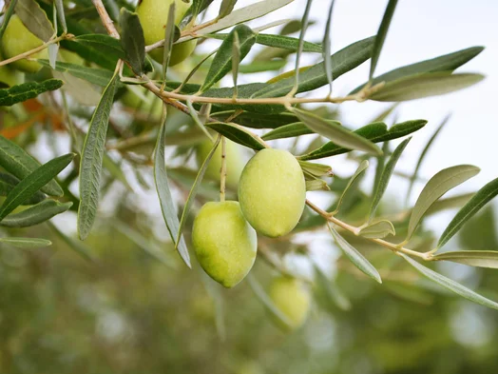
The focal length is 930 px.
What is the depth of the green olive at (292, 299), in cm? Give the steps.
Endpoints: (288, 276), (288, 329)
Real size ≈ 2.9 cm
Size in pixels = 329 - 276 = 53 px
Distance = focal length · real size / size in pixels = 930 · 2.9 / 53 = 50.9 cm
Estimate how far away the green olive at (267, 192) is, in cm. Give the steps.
Endpoints: (270, 147), (270, 237)
Real size ≈ 2.5 cm
Size in pixels = 237 - 147 = 90 px
Distance = focal length · real size / size in pixels = 930 · 2.5 / 90 = 25.8 cm
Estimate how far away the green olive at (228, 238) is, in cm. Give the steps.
Endpoints: (226, 200), (226, 287)
Real size ≈ 2.6 cm
Size in pixels = 287 - 200 = 87 px
Distance = focal length · real size / size in pixels = 930 · 2.6 / 87 = 27.8 cm
